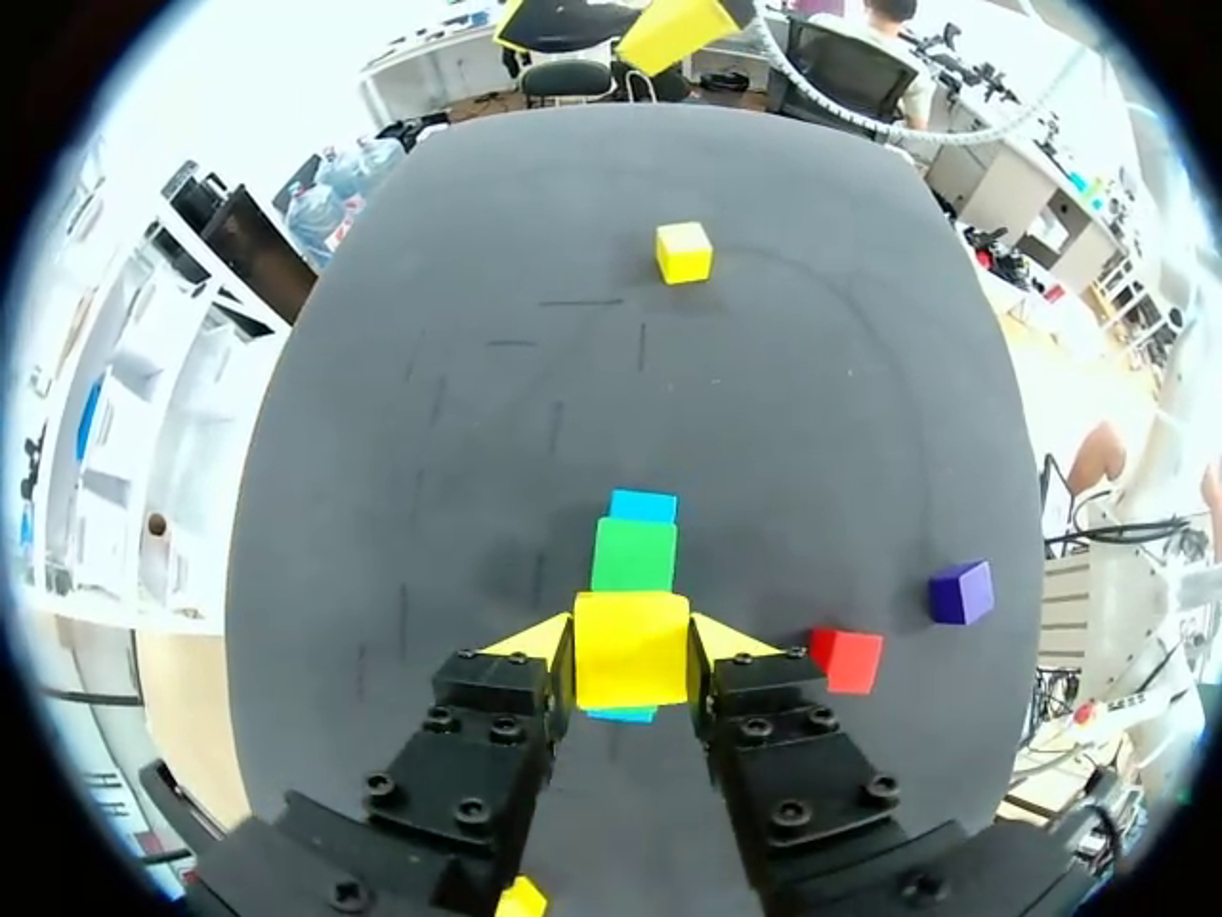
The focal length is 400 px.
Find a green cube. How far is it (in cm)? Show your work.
Pixel: (634, 553)
Opposite edges: (594, 553), (674, 561)
Apparent size = sqrt((674 - 594)^2 + (561 - 553)^2) = 80 px
Physical size: about 3.0 cm
Depth = focal length * physical size / apparent size = 400 * 3.0 / 80 = 15.0 cm
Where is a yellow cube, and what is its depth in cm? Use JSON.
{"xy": [684, 249], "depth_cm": 22.9}
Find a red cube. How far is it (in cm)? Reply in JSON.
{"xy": [846, 654], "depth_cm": 15.7}
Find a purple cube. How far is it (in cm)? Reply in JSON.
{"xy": [961, 591], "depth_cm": 16.0}
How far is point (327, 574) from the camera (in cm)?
20.7
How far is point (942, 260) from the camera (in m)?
0.270
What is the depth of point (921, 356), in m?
0.237
